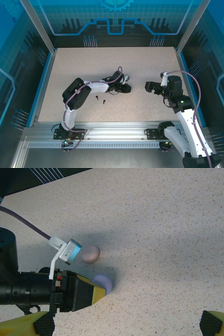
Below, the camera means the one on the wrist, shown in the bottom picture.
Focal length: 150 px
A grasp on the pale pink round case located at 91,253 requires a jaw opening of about 5.0 cm.
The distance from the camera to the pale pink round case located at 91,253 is 38.8 cm.
